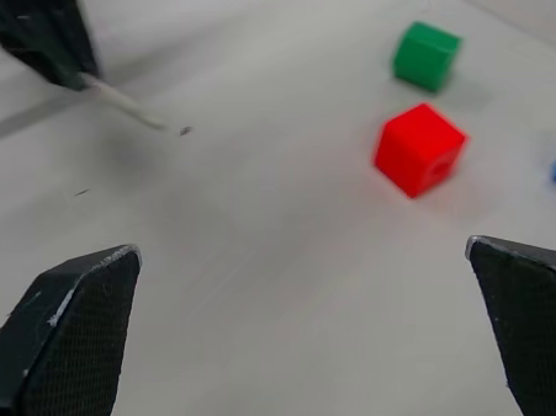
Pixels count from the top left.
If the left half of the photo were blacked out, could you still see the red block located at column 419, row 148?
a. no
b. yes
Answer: b
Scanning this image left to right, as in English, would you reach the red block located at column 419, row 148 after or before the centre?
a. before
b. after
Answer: b
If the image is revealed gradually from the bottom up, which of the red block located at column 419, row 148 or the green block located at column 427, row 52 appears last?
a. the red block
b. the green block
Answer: b
